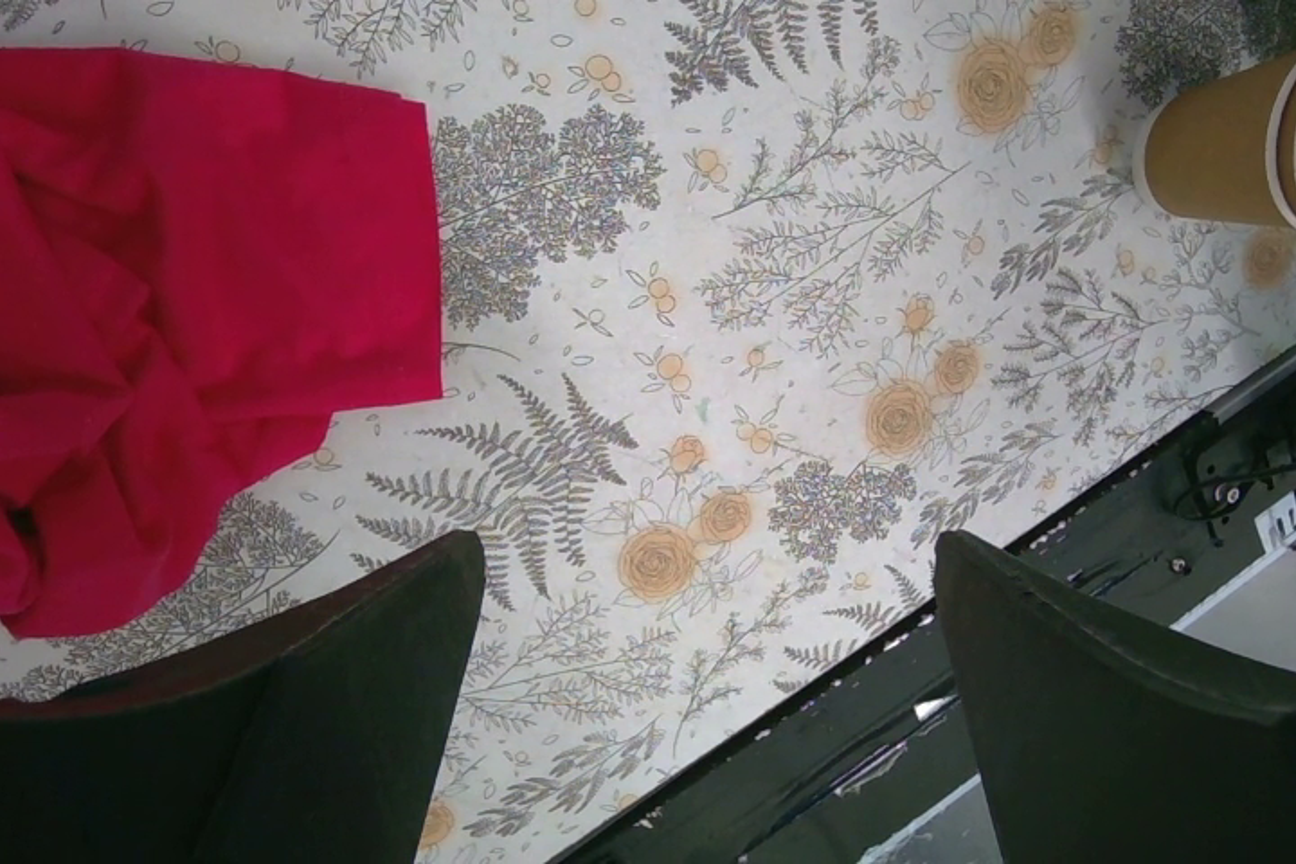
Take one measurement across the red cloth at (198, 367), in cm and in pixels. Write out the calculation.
Actual span ≈ 18.4 cm
Edge pixels: (198, 62), (198, 553)
Span in the image = 553 - 62 = 491 px
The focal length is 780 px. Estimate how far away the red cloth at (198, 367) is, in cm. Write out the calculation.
Distance from the camera = focal length · actual span / span in the image = 780 · 18.4 / 491 = 29.2 cm
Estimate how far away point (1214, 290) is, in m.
0.456
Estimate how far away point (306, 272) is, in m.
0.301
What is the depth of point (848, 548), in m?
0.421
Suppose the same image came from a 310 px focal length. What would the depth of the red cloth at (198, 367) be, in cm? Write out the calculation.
Distance from the camera = focal length · actual span / span in the image = 310 · 18.4 / 491 = 11.6 cm
